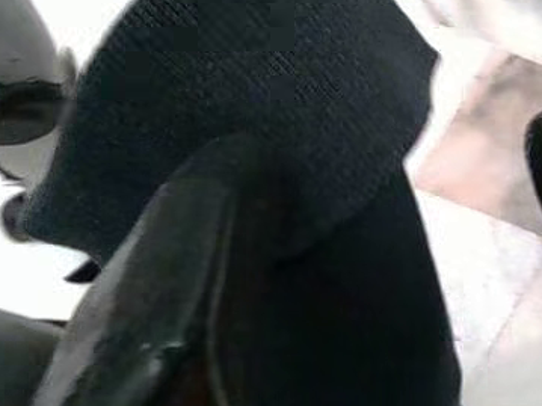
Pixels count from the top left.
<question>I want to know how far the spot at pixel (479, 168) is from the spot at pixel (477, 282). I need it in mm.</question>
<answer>174 mm</answer>
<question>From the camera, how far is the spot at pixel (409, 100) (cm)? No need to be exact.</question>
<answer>10 cm</answer>
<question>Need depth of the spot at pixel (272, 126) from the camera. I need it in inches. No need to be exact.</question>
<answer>4 in</answer>
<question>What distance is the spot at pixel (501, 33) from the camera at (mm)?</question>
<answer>957 mm</answer>
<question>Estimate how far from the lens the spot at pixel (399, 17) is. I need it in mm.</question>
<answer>107 mm</answer>
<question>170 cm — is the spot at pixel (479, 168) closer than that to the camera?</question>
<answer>Yes</answer>
